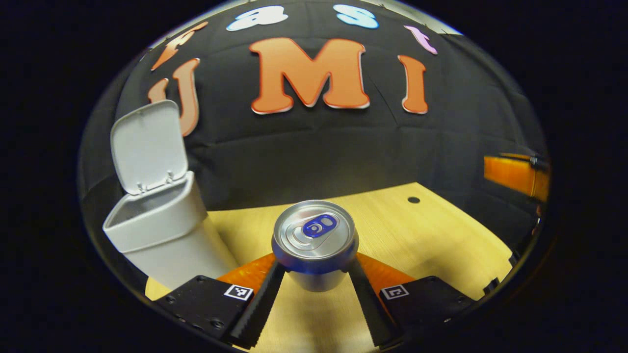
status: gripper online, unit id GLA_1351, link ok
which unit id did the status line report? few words GLA_1351
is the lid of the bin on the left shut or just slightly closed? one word Open
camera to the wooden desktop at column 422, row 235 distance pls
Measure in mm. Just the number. 319
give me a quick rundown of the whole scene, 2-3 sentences A gripper with orange and black fingers is around a drink can above a light wooden table. A small white bin with its lid up stands to the left. Behind is a dark cloth with big orange letters and some smaller coloured letters on it.
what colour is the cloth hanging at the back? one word Black
